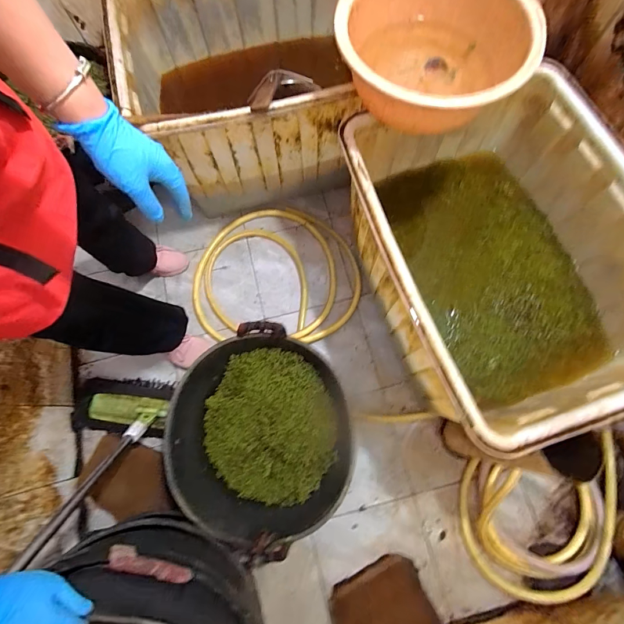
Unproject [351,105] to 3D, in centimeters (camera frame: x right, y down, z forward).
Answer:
(9.7, -51.1, 81.7)

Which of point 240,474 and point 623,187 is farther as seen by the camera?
point 240,474

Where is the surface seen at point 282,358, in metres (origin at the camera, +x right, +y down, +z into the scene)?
(-0.082, 0.128, 0.911)

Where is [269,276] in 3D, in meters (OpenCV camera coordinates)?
(-0.142, -0.118, 1.102)

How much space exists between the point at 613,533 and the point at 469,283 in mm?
705

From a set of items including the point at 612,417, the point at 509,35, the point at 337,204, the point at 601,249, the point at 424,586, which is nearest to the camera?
the point at 612,417

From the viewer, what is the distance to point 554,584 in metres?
0.824

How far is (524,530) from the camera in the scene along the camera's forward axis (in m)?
0.866

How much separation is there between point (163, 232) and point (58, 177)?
583 mm

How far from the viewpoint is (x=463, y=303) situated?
2.763ft

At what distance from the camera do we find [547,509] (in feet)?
2.946

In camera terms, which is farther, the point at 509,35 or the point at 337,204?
the point at 337,204

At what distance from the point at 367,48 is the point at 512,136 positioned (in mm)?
457

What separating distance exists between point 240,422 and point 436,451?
0.558 m

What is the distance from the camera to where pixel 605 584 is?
795 mm

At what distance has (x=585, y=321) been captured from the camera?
0.806 m

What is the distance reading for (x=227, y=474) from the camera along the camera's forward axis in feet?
2.885

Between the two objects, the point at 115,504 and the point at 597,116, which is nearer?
the point at 597,116

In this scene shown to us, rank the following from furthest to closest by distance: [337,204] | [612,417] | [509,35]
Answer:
[337,204]
[509,35]
[612,417]

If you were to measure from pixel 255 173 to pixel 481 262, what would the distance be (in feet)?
2.185

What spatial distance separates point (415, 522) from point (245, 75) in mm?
1499

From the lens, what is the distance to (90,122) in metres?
0.323

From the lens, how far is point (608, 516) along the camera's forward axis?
0.837 metres
